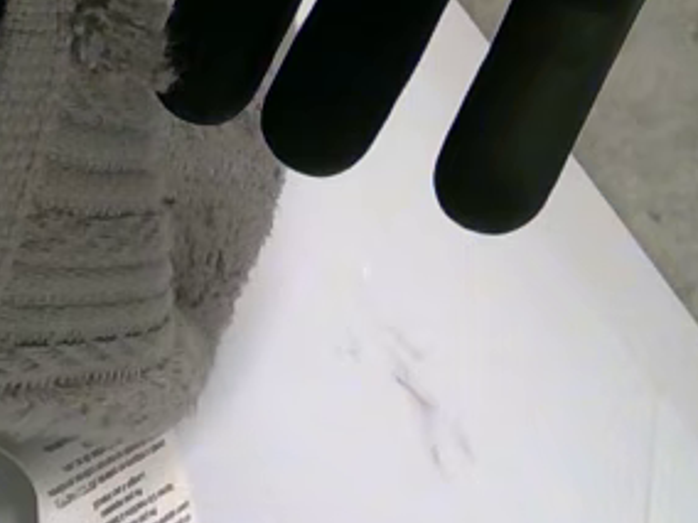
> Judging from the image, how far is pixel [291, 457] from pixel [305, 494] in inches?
Roughly 0.4 in.
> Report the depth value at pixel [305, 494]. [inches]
I'd say 9.3 in.
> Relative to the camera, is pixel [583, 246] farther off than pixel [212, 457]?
Yes
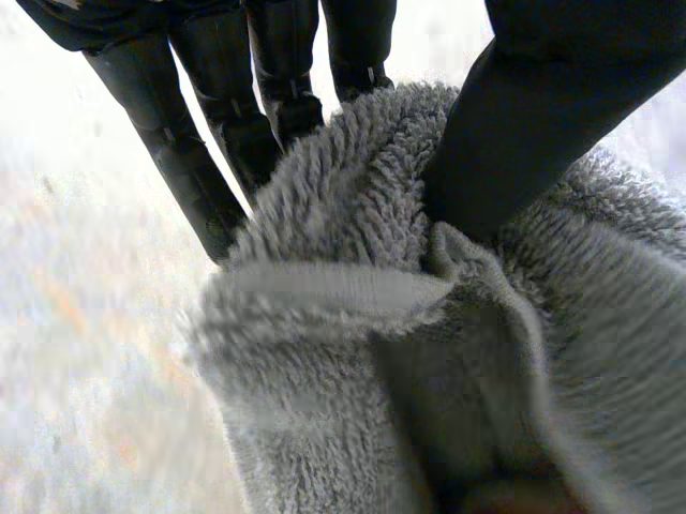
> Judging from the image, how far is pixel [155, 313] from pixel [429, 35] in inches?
Roughly 22.4 in.
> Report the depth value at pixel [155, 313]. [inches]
I'd say 19.9 in.
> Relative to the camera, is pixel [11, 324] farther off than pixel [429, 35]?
No
